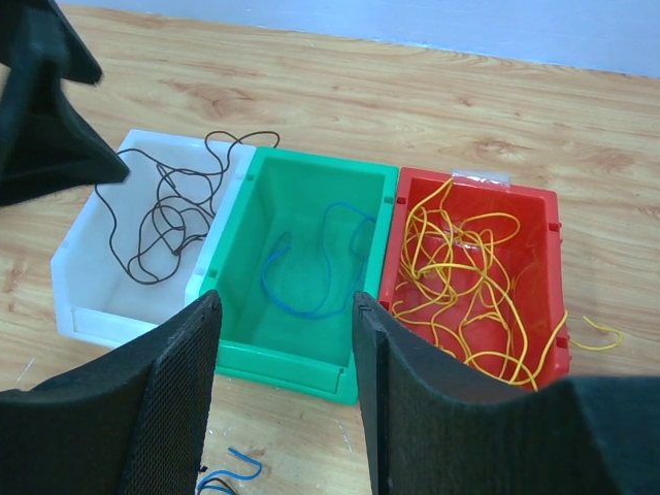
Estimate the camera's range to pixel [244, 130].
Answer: 19.4 in
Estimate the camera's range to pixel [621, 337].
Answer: 14.5 in
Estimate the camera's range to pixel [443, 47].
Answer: 21.9 in
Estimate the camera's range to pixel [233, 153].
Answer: 14.7 in
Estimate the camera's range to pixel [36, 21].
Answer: 6.0 in
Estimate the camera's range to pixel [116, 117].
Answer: 20.0 in
